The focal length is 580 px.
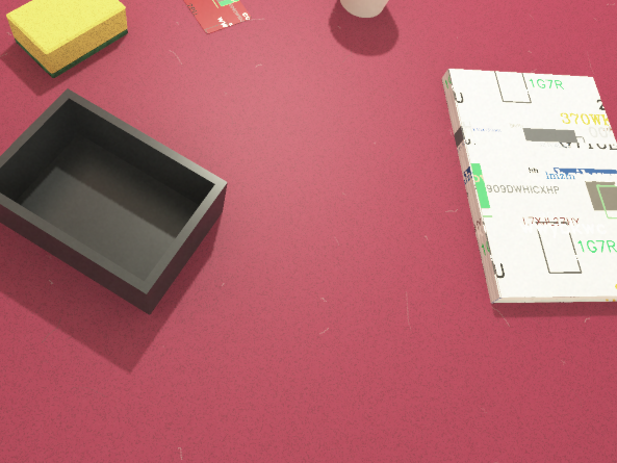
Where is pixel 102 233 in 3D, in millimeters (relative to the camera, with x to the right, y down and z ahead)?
(-170, 2, 474)

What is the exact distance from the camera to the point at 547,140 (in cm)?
58.9

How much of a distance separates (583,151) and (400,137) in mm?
185

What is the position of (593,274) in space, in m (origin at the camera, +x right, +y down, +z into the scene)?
(0.254, 0.038, 0.537)

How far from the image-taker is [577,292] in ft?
1.726

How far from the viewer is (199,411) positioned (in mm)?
439

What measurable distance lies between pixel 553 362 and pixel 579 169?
0.194m

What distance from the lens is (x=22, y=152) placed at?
43.8 cm

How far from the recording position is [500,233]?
21.04 inches

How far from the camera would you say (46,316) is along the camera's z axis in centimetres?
44.2

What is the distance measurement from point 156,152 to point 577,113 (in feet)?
1.418

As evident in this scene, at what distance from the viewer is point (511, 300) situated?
20.78 inches

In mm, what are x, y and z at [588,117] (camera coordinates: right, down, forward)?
(289, -119, 613)

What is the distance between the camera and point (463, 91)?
0.594 m

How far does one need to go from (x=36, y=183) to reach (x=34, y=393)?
6.72 inches

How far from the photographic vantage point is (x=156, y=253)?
1.563 ft
